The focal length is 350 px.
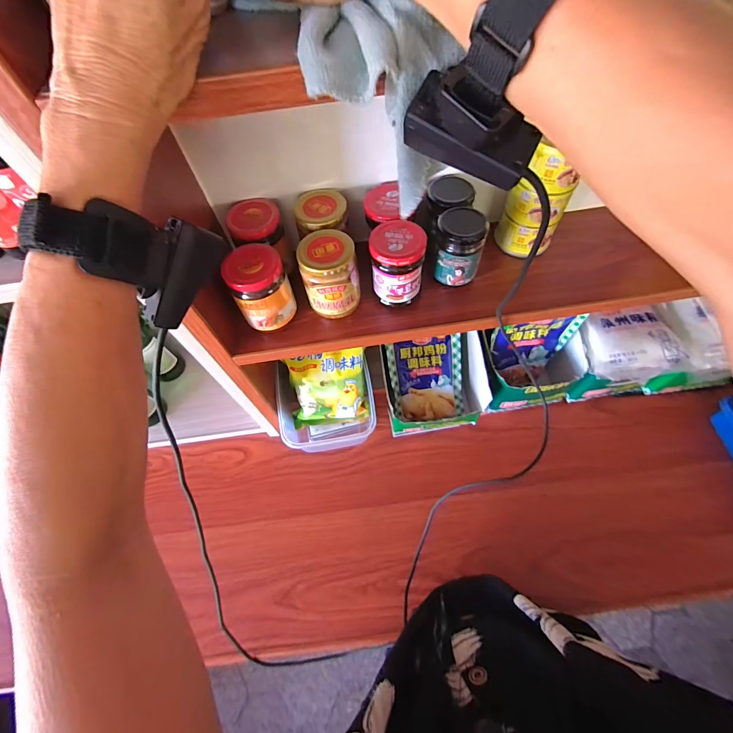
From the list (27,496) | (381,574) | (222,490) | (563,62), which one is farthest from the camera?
(222,490)

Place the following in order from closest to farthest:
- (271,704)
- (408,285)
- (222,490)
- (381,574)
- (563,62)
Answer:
(563,62) → (408,285) → (381,574) → (222,490) → (271,704)

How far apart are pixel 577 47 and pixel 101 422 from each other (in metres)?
0.261

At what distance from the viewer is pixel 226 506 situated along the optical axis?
62.3 cm

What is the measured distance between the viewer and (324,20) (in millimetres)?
191

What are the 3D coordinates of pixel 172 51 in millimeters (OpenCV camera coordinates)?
(-94, -152, 170)

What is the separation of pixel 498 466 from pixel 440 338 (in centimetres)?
25.2

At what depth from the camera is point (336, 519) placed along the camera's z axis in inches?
23.78

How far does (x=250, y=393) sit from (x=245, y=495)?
236mm

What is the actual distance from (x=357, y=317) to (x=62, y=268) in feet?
1.100

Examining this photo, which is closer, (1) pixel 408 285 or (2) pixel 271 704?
(1) pixel 408 285

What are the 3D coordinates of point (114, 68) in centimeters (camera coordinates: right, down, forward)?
(-11.5, -13.7, 16.1)

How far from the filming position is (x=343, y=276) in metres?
0.395

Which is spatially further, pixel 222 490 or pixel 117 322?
pixel 222 490

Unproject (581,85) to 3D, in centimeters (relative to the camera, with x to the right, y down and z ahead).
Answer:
(8.1, -10.6, 13.3)

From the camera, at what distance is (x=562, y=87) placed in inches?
5.40

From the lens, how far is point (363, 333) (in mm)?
489

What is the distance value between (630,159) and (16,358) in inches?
10.87

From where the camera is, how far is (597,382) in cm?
59.8

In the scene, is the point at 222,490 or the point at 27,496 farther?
the point at 222,490

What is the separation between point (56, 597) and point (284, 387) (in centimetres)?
49.1

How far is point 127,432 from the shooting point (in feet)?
0.630

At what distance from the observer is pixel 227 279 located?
37.8 cm
